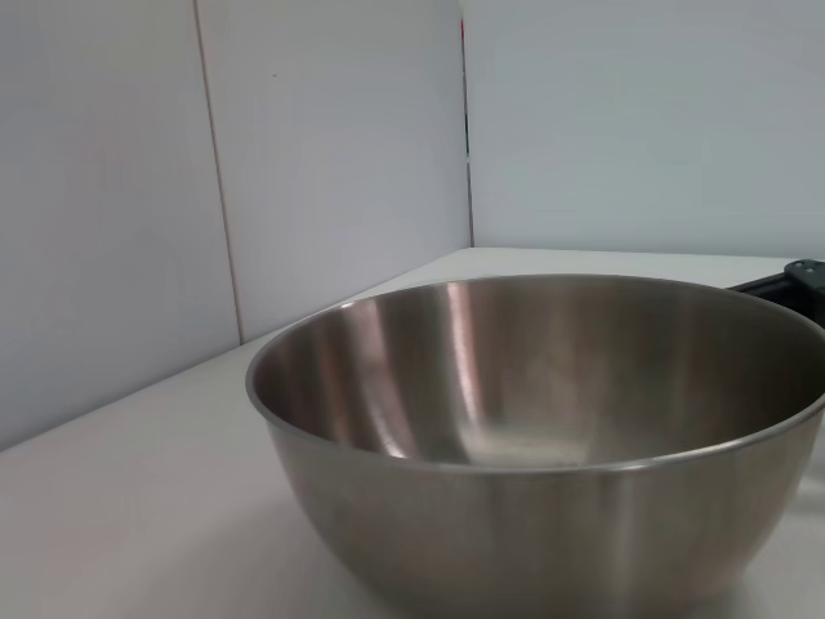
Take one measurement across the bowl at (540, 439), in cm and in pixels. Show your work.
Physical span ≈ 16.9 cm
Opposite edges: (276, 446), (811, 446)
Span in the image = 811 − 276 = 535 px
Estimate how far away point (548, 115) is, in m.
0.852
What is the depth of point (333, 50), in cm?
69.4
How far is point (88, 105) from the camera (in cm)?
50.2
